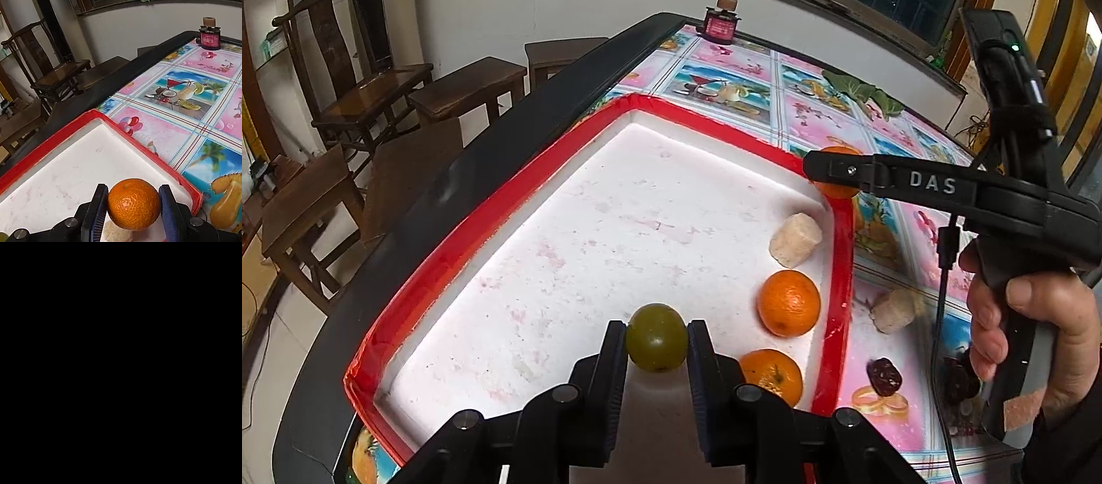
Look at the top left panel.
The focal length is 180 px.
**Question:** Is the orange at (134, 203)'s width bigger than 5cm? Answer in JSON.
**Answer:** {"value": false}

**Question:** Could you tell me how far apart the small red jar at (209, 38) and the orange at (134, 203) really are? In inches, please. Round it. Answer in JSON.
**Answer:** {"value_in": 18}

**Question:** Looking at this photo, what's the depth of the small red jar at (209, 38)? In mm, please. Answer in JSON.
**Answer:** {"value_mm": 362}

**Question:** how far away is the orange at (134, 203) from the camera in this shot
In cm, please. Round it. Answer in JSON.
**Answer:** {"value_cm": 10}

